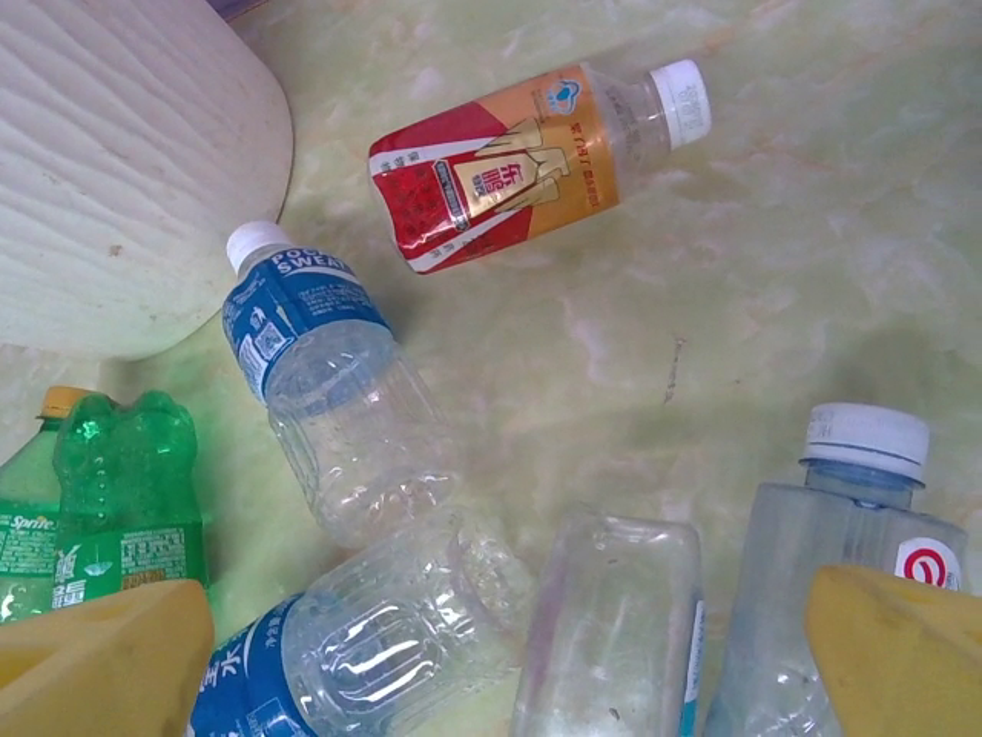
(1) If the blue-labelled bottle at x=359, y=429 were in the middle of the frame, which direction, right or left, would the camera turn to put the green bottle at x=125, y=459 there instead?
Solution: left
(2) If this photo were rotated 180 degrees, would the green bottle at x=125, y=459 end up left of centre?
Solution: no
